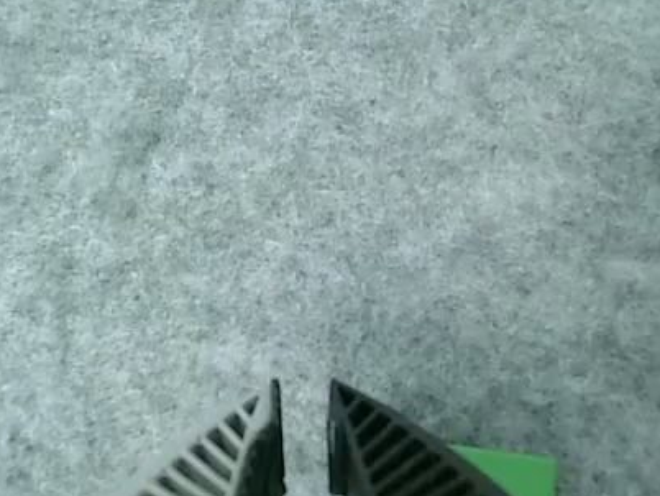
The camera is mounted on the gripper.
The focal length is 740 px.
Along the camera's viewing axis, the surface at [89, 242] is 0.184 m out.
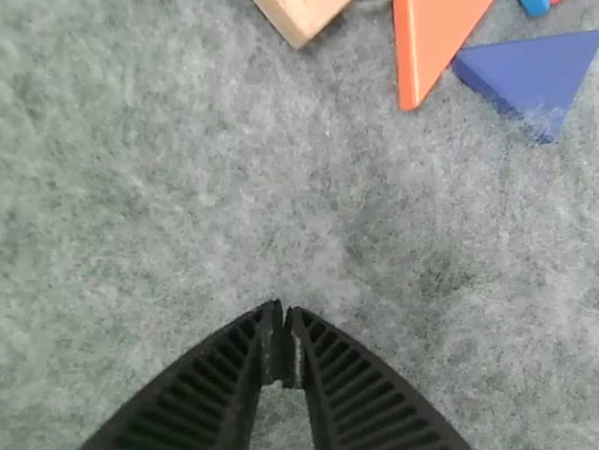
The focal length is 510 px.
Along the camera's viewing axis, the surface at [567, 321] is 0.177 m out.
